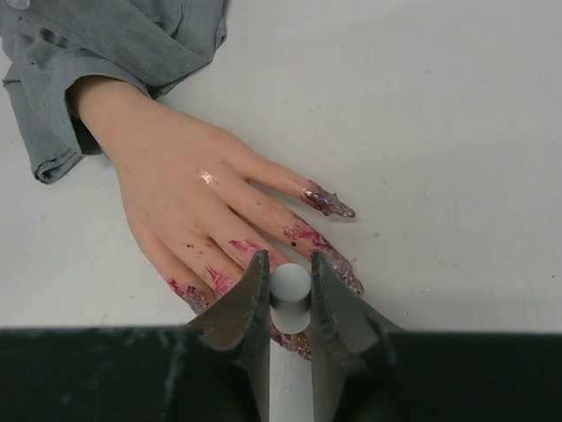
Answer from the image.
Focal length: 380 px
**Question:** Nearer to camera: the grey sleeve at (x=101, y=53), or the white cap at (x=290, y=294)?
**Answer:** Pretty sure it's the white cap.

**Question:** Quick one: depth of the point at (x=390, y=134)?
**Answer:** About 20.8 centimetres from the camera.

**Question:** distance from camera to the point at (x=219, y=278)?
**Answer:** The depth is 18.2 centimetres.

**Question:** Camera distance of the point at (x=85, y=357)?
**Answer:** The depth is 3.3 centimetres.

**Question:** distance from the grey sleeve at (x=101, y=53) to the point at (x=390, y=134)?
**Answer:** I get 19.7 centimetres.

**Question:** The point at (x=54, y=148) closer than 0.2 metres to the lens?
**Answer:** no

